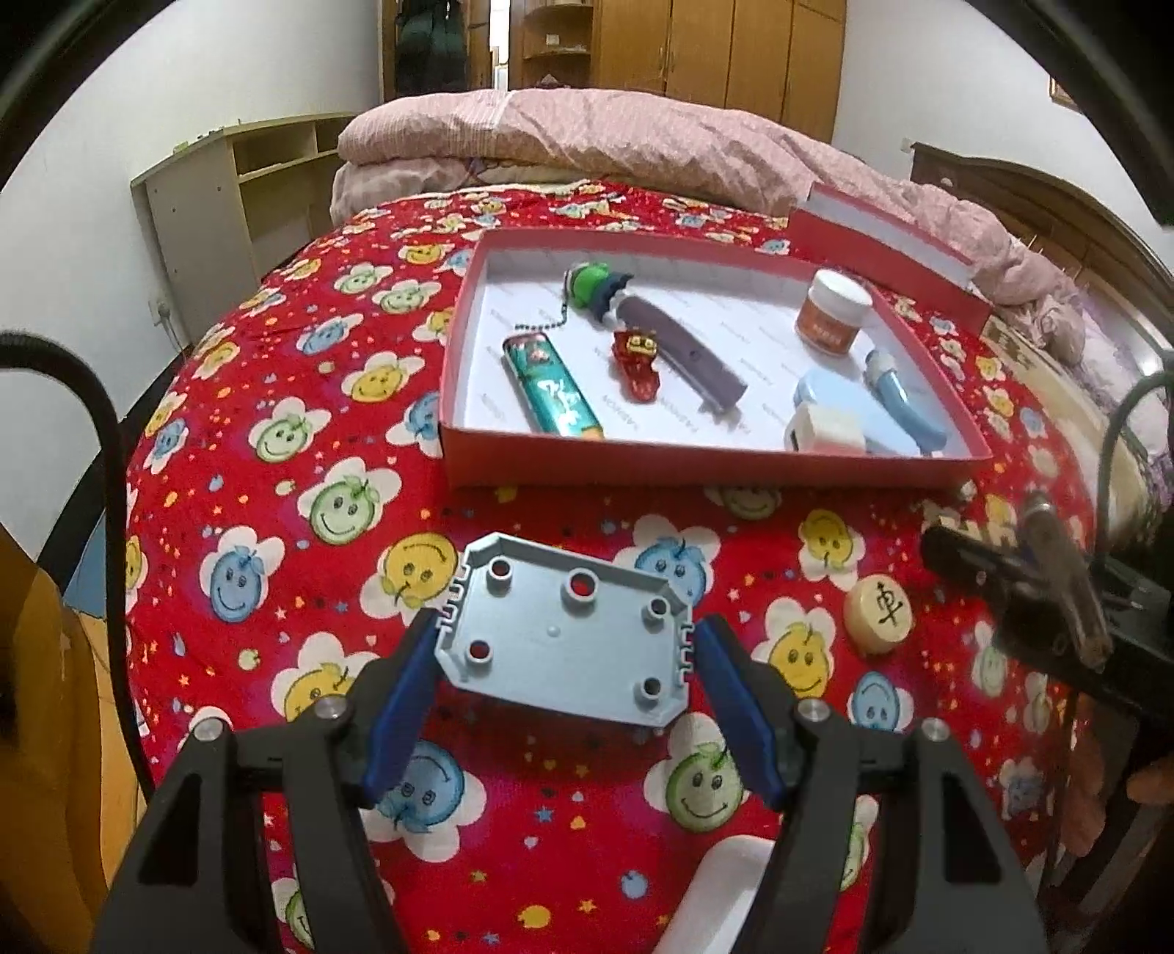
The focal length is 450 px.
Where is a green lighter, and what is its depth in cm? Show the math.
Location: (558, 395)
Edges: (528, 404), (573, 377)
Size in the image = √((573 - 528)² + (404 - 377)²) = 52 px
Physical size ≈ 2.3 cm
Distance from the camera = focal length · physical size / size in the image = 450 · 2.3 / 52 = 19.9 cm
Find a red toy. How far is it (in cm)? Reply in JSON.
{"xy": [639, 363], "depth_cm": 20.1}
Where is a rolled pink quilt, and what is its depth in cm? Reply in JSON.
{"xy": [588, 133], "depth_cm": 58.4}
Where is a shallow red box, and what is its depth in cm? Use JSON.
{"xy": [704, 464], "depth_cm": 15.5}
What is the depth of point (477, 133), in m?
0.557
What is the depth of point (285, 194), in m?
1.105
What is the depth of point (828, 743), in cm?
6.2
